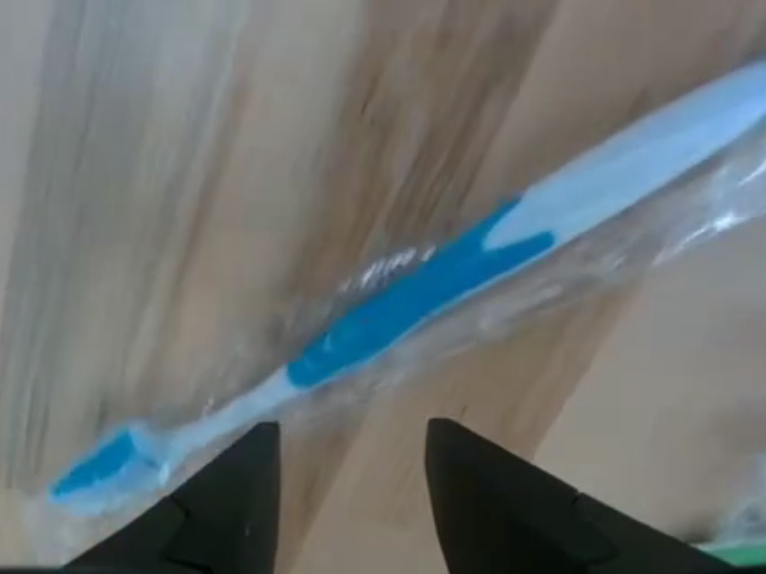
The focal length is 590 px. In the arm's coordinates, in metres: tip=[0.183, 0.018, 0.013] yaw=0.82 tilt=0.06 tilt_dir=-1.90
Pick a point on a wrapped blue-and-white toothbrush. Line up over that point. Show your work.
Wrapped blue-and-white toothbrush: pixel (450, 288)
Going straight down, the gripper lands at: (357, 373)
Error right in the picture ≈ 0.017 m
Error up in the picture ≈ 0.023 m
Picture right, in the arm's axes = (cos(yaw), sin(yaw)) = (cos(0.82), sin(0.82)) = (0.682, 0.731)
Picture up, in the arm's axes = (-sin(yaw), cos(yaw)) = (-0.731, 0.682)
Move = error right × picture right + error up × picture up = 0.017 × (0.682, 0.731) + 0.023 × (-0.731, 0.682) = (-0.005, 0.028) m
New position = tip + move = (0.183, 0.018) + (-0.005, 0.028) = (0.178, 0.046) m
Distance to move = √((-0.005)² + 0.028²) = 0.028 m
Lined up before the move (within 0.02 m)? 0.028 ≥ 0.02, so no
